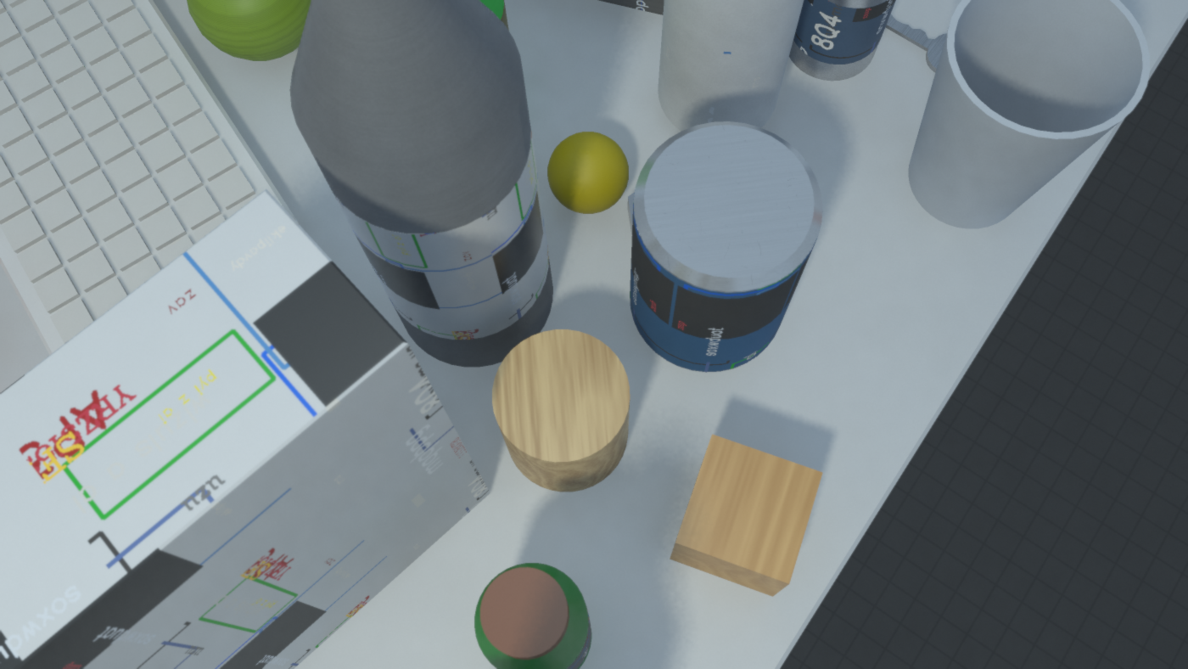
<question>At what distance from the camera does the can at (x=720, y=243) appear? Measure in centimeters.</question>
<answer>It's roughly 41.2 cm from the lens.</answer>
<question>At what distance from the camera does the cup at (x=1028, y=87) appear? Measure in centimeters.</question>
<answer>It's roughly 50.7 cm from the lens.</answer>
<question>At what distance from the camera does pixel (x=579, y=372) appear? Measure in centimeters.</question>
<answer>It's roughly 44.7 cm from the lens.</answer>
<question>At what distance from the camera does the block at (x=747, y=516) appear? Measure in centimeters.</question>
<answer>It's roughly 43.9 cm from the lens.</answer>
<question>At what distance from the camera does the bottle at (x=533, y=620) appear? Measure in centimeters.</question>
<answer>It's roughly 36.6 cm from the lens.</answer>
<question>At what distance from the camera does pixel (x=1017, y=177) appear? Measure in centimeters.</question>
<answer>It's roughly 46.6 cm from the lens.</answer>
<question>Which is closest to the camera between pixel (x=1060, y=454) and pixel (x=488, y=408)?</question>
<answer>The nearer one is pixel (x=488, y=408).</answer>
